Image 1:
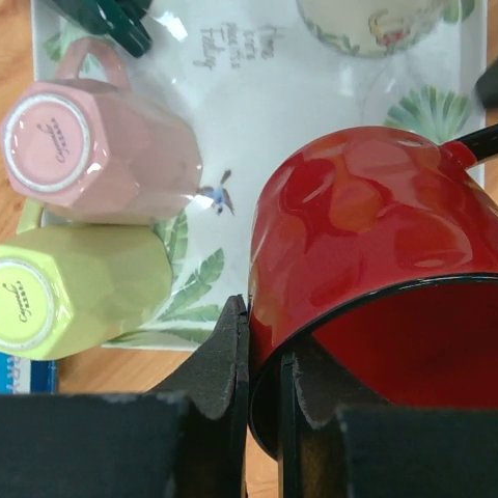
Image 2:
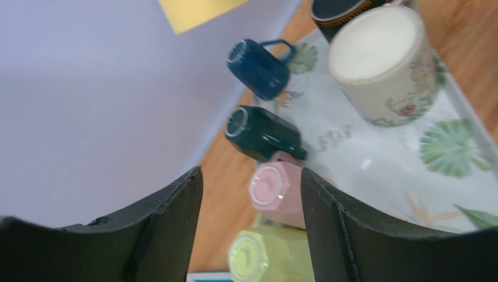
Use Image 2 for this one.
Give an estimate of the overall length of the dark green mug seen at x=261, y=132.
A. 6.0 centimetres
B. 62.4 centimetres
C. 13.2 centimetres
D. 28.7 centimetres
C
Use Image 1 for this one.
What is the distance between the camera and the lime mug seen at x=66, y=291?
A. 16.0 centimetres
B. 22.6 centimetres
B
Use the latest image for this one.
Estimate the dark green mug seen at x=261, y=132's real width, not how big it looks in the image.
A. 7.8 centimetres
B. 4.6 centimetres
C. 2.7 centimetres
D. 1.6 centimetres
A
